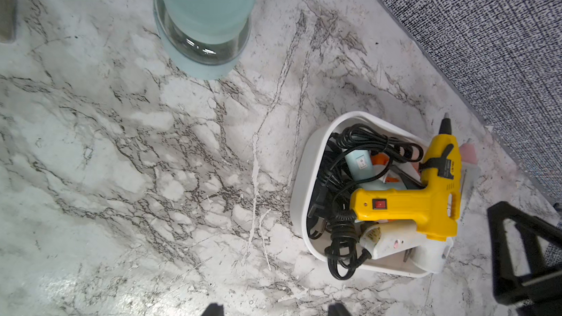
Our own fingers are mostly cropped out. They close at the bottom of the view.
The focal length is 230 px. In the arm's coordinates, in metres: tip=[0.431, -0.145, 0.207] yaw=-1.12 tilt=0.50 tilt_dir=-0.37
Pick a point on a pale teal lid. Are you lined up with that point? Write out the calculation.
Pale teal lid: at (205, 16)
Where the gripper would land: (209, 206)
Offset right in the picture ≈ -0.010 m
Offset up in the picture ≈ 0.145 m
Picture right, in the arm's axes = (cos(yaw), sin(yaw)) = (cos(-1.12), sin(-1.12)) = (0.436, -0.900)
Picture up, in the arm's axes = (-sin(yaw), cos(yaw)) = (0.900, 0.436)
Move = offset right × picture right + offset up × picture up = -0.010 × (0.436, -0.900) + 0.145 × (0.900, 0.436) = (0.126, 0.072) m
New position = tip + move = (0.431, -0.145) + (0.126, 0.072) = (0.557, -0.073) m
Distance to move = √(0.126² + 0.072²) = 0.145 m
Lined up (within 0.02 m)? 0.145 ≥ 0.02, so no
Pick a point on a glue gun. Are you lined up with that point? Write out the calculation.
Glue gun: at (411, 204)
Where the gripper would land: (209, 206)
Offset right in the picture ≈ 0.176 m
Offset up in the picture ≈ 0.010 m
Picture right, in the arm's axes = (cos(yaw), sin(yaw)) = (cos(-1.12), sin(-1.12)) = (0.436, -0.900)
Picture up, in the arm's axes = (-sin(yaw), cos(yaw)) = (0.900, 0.436)
Move = offset right × picture right + offset up × picture up = 0.176 × (0.436, -0.900) + 0.010 × (0.900, 0.436) = (0.086, -0.154) m
New position = tip + move = (0.431, -0.145) + (0.086, -0.154) = (0.517, -0.299) m
Distance to move = √(0.086² + (-0.154)²) = 0.176 m
Lined up (within 0.02 m)? 0.176 ≥ 0.02, so no
